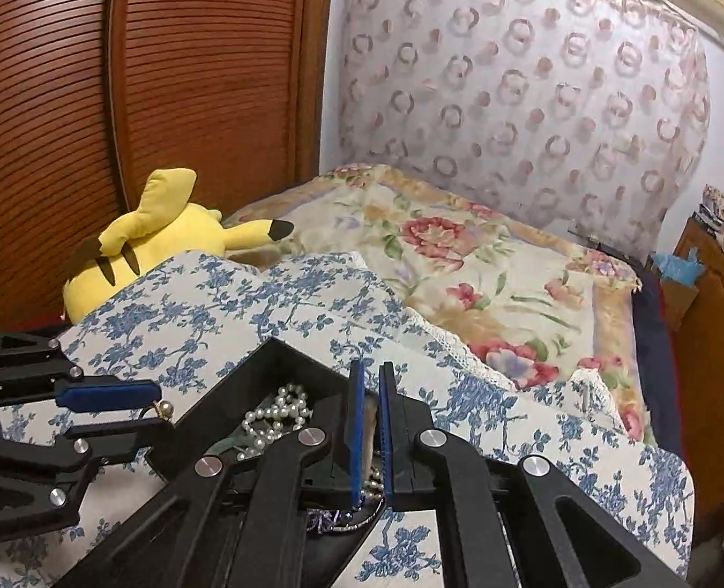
The camera's distance to the point at (257, 361) comes out to 225 mm.
The range from the camera to the point at (179, 471) is 177 mm.
The camera sees the point at (518, 326) at a depth of 743 mm.
The distance from the camera to the point at (127, 187) is 673 mm.
The camera's distance to the point at (402, 113) comes out to 1837 mm.
Relative to the camera, the point at (157, 251) sits at a depth of 564 mm.
The photo places the point at (587, 126) at a depth of 1329 mm.
